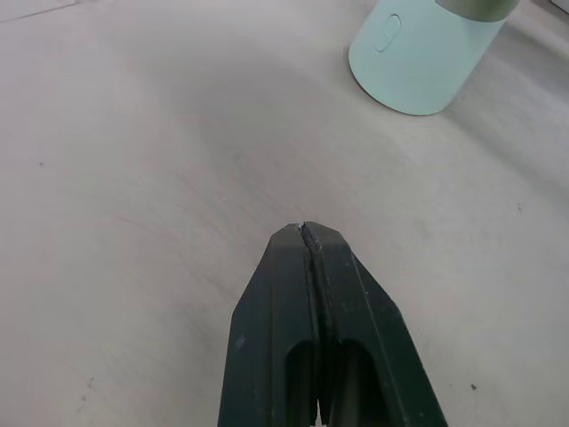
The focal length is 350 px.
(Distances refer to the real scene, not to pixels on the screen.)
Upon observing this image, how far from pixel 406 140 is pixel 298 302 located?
181 mm

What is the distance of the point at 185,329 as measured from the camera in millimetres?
134

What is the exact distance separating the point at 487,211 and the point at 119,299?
197mm

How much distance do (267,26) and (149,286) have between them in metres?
0.195

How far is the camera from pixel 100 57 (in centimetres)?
19.8

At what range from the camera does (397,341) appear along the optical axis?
0.059 m

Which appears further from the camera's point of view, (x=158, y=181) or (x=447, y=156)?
(x=447, y=156)

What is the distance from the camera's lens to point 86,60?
195 mm

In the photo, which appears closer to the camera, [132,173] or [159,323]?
[159,323]

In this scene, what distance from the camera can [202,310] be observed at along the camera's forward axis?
14.0 cm

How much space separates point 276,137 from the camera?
19.5cm

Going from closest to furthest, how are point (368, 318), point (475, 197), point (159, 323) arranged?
point (368, 318), point (159, 323), point (475, 197)

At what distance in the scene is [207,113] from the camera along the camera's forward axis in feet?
0.632

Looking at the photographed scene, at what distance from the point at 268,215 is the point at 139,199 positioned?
60 millimetres

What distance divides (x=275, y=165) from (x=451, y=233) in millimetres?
101

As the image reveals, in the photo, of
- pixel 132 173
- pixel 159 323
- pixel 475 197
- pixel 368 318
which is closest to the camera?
pixel 368 318

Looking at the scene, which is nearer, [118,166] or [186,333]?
[186,333]

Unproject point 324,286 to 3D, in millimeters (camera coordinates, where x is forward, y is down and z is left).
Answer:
(66, 14, -7)

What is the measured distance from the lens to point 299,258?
2.82 inches

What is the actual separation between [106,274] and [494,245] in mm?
194

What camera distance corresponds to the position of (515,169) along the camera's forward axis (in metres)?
0.224

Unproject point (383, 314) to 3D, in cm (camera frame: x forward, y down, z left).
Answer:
(6.3, 1.8, -1.7)

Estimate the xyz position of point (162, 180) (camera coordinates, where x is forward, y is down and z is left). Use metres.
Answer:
(0.166, -0.015, 0.059)
